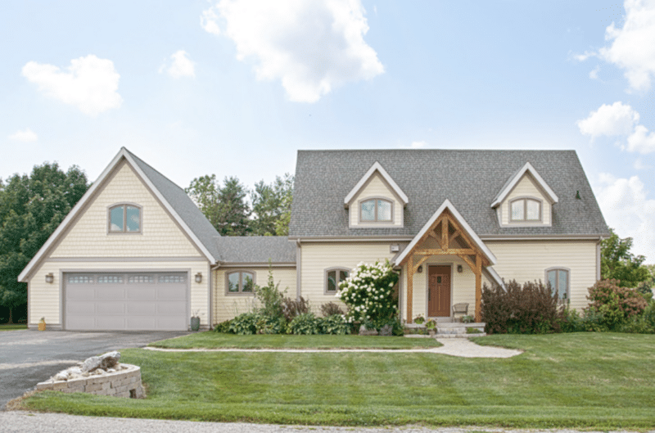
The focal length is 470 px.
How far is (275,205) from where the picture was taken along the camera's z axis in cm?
4997

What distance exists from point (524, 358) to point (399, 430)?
7.15 m

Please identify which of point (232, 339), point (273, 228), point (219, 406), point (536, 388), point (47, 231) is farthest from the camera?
point (273, 228)

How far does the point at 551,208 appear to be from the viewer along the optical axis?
2044 cm

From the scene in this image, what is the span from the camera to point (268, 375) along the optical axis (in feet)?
37.0

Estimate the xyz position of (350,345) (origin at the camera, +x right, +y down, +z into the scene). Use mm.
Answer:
(696, 3998, 14570)

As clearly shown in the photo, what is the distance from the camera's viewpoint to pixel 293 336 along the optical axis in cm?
1703

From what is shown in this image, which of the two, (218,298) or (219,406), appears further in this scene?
(218,298)

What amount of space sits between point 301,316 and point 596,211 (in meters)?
13.9

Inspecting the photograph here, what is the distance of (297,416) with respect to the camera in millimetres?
7578

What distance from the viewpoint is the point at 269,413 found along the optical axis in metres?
7.69

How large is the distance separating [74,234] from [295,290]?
31.8 feet

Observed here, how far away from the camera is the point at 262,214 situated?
49594mm

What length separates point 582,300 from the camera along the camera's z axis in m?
20.1

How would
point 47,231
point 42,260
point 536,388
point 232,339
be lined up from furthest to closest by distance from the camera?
1. point 47,231
2. point 42,260
3. point 232,339
4. point 536,388

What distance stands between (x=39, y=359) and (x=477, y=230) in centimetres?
1627

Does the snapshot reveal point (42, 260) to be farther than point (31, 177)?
No

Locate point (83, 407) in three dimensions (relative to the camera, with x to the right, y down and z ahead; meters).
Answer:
(-3.93, 3.07, 7.58)

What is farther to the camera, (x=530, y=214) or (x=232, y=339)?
(x=530, y=214)

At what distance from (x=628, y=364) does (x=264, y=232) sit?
37921mm

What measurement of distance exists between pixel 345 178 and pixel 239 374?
41.8ft

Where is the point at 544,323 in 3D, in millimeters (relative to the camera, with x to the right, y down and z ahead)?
(8219, 4071, 17891)

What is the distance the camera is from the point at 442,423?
732 centimetres
